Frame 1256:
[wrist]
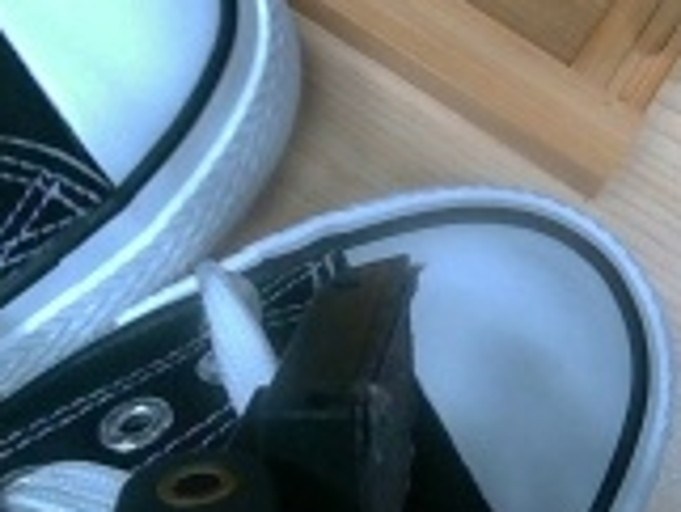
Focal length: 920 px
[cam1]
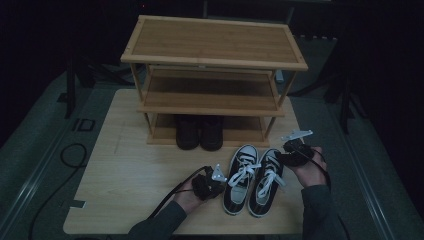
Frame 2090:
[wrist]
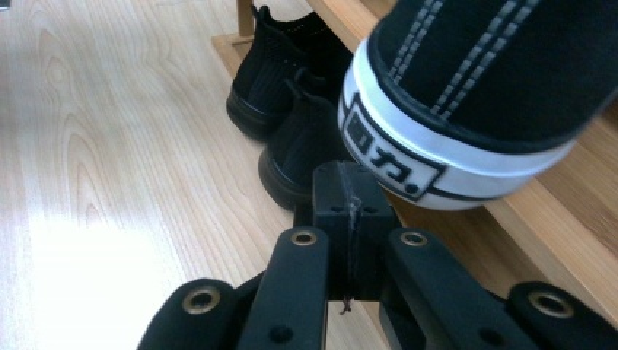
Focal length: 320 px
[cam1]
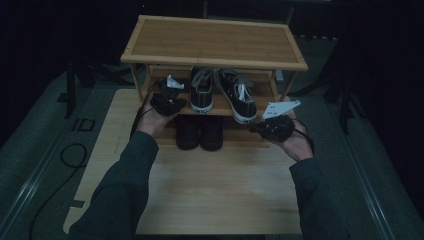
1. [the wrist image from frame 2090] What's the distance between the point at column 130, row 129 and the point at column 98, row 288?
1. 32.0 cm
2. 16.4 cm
2
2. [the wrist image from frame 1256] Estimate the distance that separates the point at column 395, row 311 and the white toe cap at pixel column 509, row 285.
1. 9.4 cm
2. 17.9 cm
1
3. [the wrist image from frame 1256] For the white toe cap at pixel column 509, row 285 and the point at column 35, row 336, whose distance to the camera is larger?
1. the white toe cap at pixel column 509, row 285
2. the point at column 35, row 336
1
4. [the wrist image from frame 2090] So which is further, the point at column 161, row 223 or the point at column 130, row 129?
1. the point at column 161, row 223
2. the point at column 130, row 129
2
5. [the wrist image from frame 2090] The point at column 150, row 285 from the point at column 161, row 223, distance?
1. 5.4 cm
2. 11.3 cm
1
